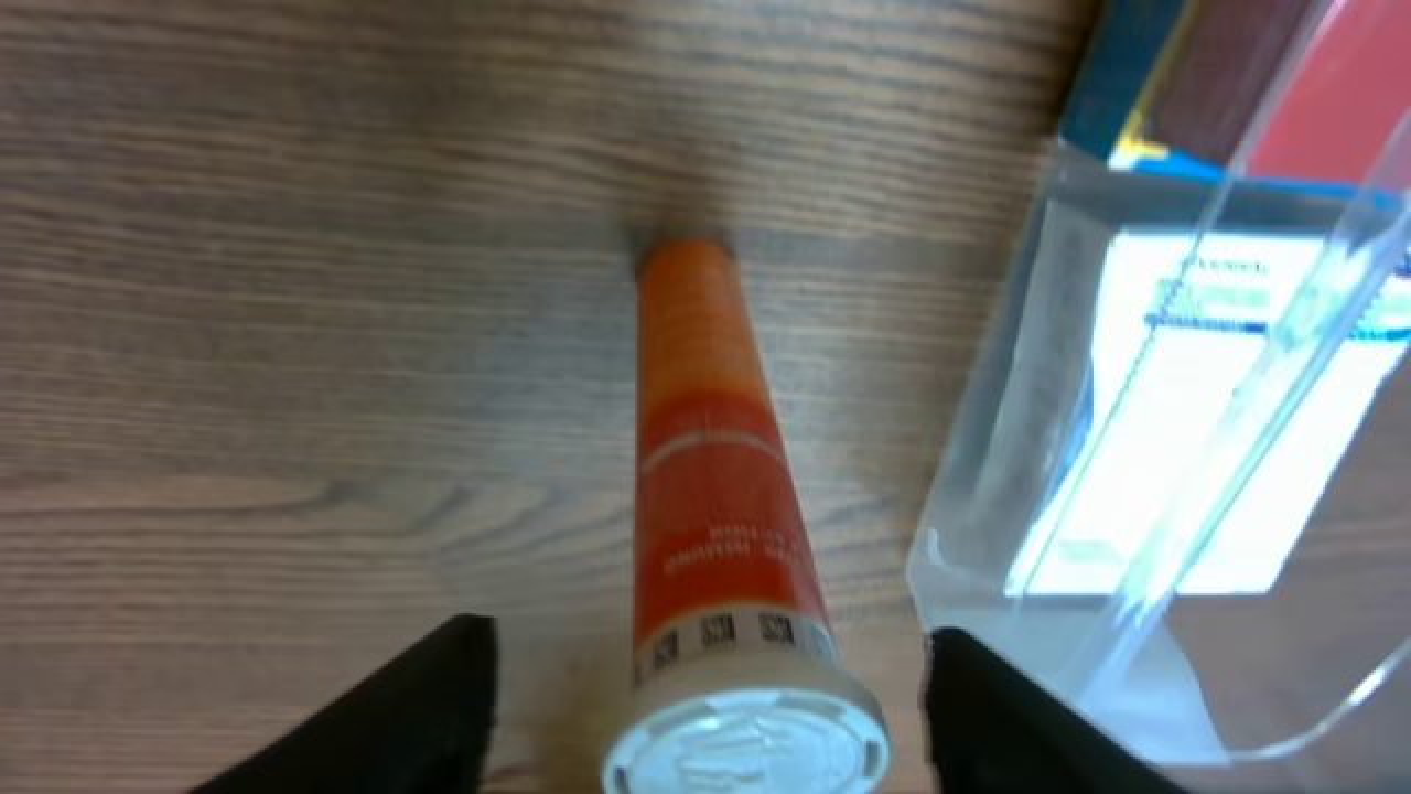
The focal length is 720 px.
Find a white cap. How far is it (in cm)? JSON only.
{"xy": [757, 724], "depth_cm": 8.1}
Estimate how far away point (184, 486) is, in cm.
22.7
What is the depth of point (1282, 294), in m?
0.163
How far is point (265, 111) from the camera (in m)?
0.168
